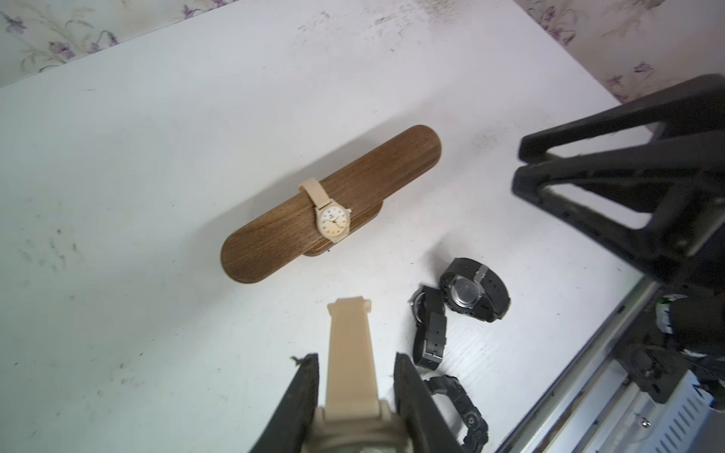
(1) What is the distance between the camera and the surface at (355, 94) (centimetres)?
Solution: 40 centimetres
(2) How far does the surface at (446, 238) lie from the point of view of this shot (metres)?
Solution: 0.34 metres
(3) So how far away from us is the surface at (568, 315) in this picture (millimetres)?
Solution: 329 millimetres
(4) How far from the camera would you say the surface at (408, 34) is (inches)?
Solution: 18 inches
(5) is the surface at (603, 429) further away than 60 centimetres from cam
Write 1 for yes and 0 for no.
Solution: 0
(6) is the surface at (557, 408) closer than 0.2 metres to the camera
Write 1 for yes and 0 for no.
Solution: 0
